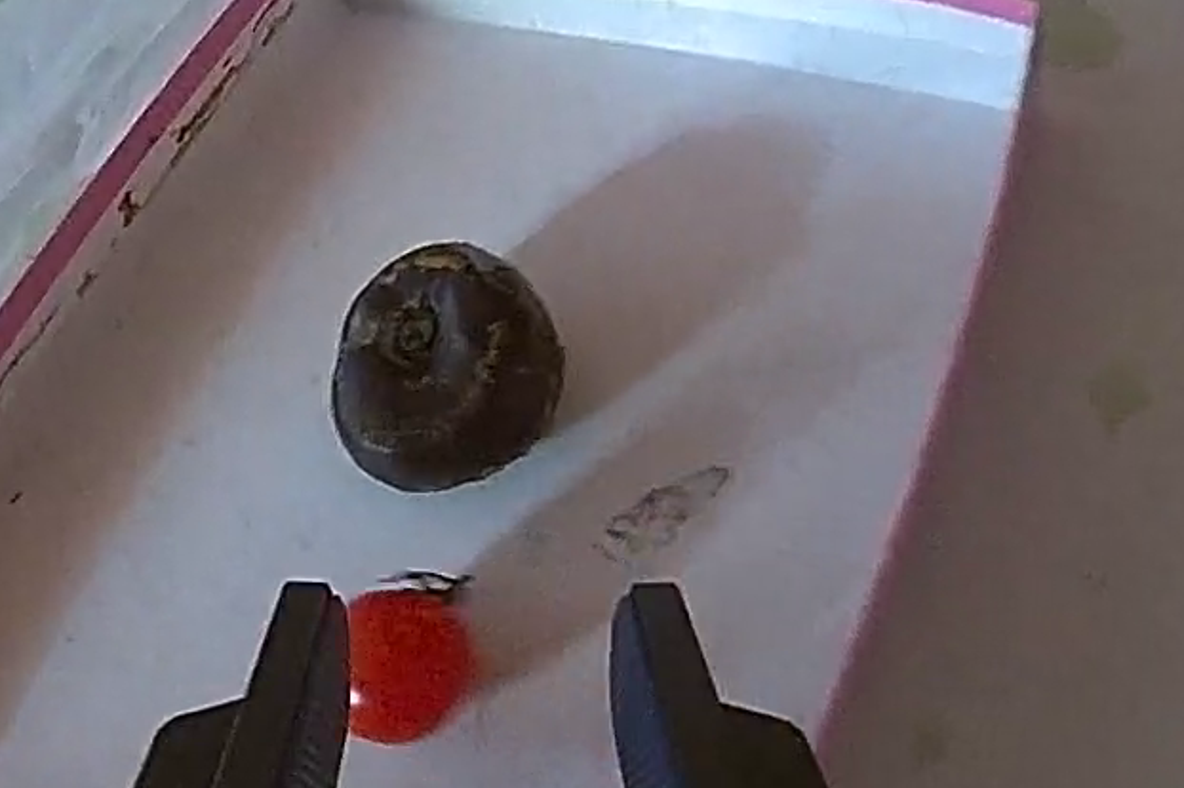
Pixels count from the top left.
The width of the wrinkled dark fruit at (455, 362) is 4cm.
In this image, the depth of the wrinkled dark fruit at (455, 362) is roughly 20cm.
